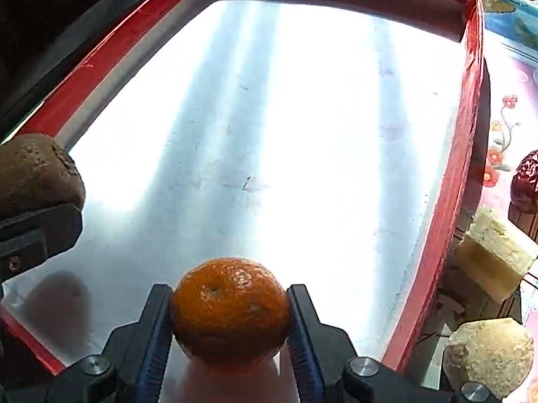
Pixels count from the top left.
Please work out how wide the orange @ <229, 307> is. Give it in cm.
3.4
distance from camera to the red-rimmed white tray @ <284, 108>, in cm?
18.4
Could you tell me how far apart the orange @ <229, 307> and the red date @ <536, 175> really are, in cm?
13.6
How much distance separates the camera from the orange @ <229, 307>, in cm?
10.0
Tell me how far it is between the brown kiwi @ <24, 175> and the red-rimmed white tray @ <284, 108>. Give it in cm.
12.5
